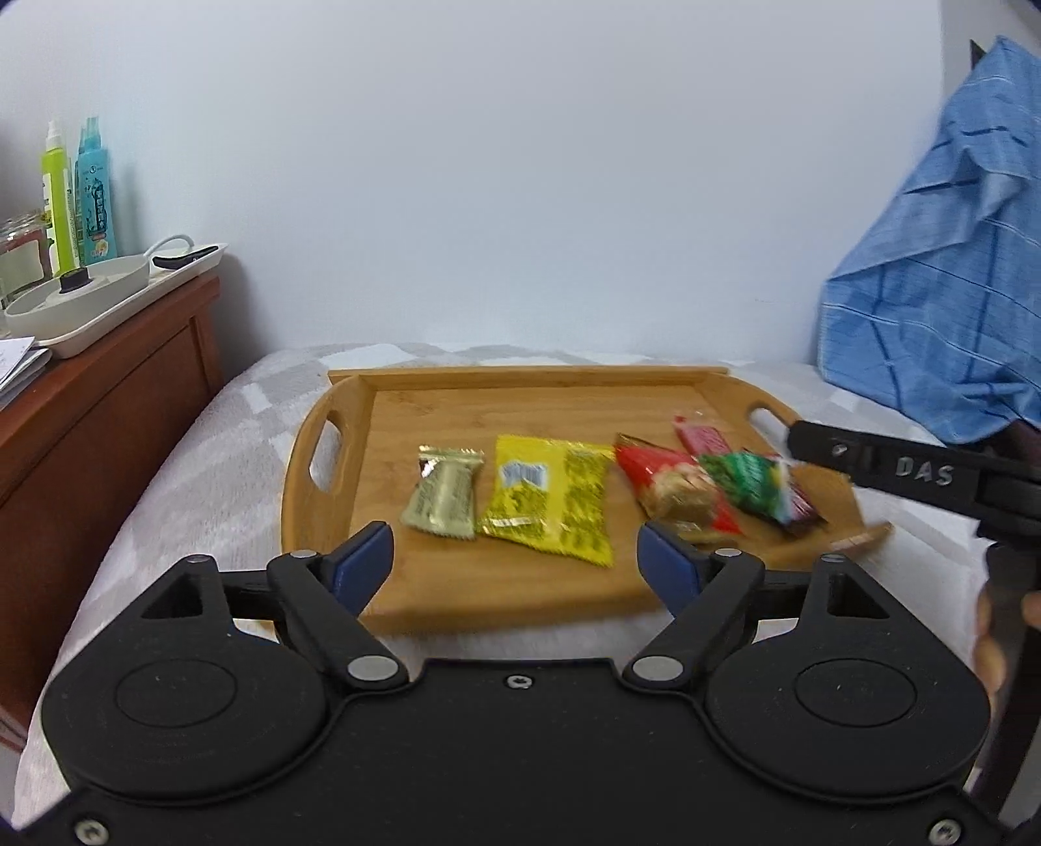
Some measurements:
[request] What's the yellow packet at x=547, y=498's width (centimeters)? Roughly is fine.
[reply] 6 centimeters
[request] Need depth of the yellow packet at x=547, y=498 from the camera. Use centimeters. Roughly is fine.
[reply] 27 centimeters
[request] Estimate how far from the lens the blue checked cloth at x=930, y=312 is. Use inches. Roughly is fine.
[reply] 22 inches
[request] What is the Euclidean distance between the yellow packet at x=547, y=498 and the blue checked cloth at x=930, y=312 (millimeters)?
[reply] 715 millimeters
